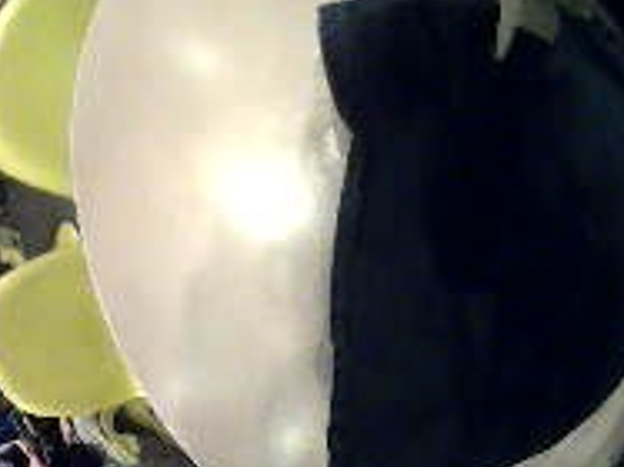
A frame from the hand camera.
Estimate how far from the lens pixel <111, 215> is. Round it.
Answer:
About 0.13m.
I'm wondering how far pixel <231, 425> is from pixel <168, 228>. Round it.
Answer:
About 0.14m.
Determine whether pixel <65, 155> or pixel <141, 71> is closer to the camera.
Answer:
Pixel <141, 71>.
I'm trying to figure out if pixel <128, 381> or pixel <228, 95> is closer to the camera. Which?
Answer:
Pixel <228, 95>.
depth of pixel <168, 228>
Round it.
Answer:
About 0.13m.
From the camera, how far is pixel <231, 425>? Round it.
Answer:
About 0.13m.
